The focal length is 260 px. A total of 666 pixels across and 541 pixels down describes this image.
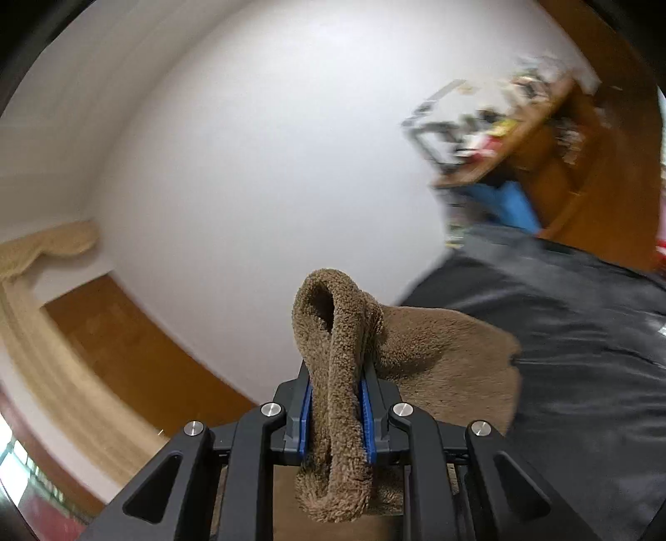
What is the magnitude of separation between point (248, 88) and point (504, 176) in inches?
68.24

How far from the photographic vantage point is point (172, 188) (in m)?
1.531

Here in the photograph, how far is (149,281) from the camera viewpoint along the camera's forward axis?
5.819 ft

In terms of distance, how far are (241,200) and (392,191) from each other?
1005mm

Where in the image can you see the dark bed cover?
(583, 354)

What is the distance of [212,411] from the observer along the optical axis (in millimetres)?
1650

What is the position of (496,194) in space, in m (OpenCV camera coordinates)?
(0.861, -0.526, 1.115)

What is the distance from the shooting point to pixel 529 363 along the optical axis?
231 millimetres

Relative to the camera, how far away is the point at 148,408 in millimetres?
1240

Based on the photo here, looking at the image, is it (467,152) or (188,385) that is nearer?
(467,152)

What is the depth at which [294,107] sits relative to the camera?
1362 millimetres

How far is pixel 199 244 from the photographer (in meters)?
1.674

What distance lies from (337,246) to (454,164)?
97.3 cm

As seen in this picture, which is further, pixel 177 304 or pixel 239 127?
pixel 177 304

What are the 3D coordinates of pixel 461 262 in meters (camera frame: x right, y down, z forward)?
(0.257, -0.062, 0.482)

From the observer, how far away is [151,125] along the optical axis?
1335 mm

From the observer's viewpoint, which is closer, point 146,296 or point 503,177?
point 503,177

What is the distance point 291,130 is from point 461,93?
4.132 ft
